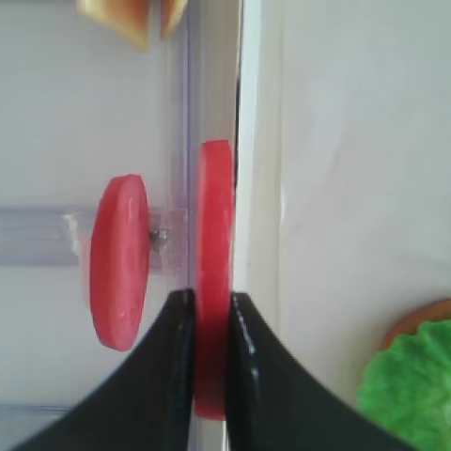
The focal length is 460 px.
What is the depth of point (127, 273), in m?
0.200
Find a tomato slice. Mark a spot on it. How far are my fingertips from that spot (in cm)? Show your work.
Where the fingertips would meet: pixel (210, 311), depth ≈ 12.1 cm
Tomato slice: pixel (213, 235), depth ≈ 10.3 cm
Forward = object depth - fingertip depth = 10.3 - 12.1 = -1.8 cm
Right of the fingertips ≈ 0.0 cm
Down from the fingertips ≈ -2.1 cm
Total distance = √(forward² + right² + down²) = √((-1.8)² + 0.0² + (-2.1)²) = 2.8 cm
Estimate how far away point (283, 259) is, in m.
0.260
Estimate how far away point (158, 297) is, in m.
0.270
